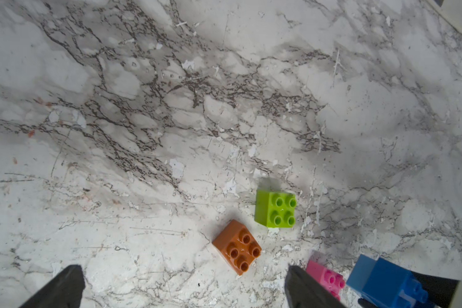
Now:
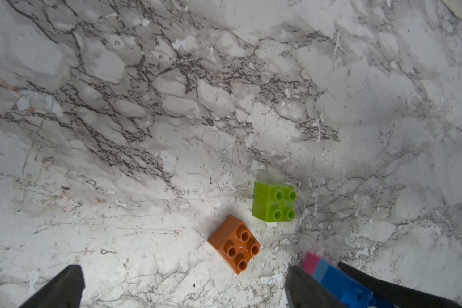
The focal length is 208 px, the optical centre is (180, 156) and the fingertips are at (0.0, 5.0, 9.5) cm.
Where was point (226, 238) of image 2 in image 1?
[229, 240]
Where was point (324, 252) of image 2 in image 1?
[327, 260]
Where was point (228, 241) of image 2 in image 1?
[231, 243]
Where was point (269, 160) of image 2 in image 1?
[271, 169]
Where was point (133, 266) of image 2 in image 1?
[143, 263]
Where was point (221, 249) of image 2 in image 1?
[224, 251]
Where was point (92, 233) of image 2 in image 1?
[107, 231]
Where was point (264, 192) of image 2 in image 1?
[265, 199]
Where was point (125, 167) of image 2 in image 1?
[138, 173]
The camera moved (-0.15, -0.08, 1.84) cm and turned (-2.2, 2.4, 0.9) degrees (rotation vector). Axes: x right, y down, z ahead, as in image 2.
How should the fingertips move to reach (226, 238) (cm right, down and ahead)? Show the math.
In image 1: (229, 240)
Lens distortion: small
With the camera's turn undone = (229, 240) rotated by (2.2, -2.4, -0.9) degrees = (220, 229)
Shift in y = 229 - 238 = -9 px, too small to triangulate
Estimated depth ≈ 17.5 cm
Right of the camera ≈ 3.8 cm
Down from the camera ≈ 6.4 cm
Offset = (right, down, depth) - fingertips = (3.8, 6.4, 17.5) - (0.0, 5.0, 9.5) = (3.8, 1.4, 8.0) cm
Would the fingertips close on that exact spot? no
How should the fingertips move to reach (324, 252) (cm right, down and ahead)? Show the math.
In image 1: (327, 260)
Lens distortion: small
With the camera's turn undone = (327, 260) rotated by (2.2, -2.4, -0.9) degrees = (313, 245)
Shift in x = 313 - 324 = -11 px
Pixels from centre = 313 - 180 = 133 px
Depth = (focal length * move right - pixels from centre * move ahead) / shift = (208 * (-0.15) - 133 * 1.84) / (-11) = (-31.2 - 244.72) / (-11) = -275.92 / (-11) = 25.1 cm
Right of the camera ≈ 17.4 cm
Down from the camera ≈ 10.9 cm
Offset = (right, down, depth) - fingertips = (17.4, 10.9, 25.1) - (0.0, 5.0, 9.5) = (17.4, 5.9, 15.6) cm
Would the fingertips close on that exact spot? no
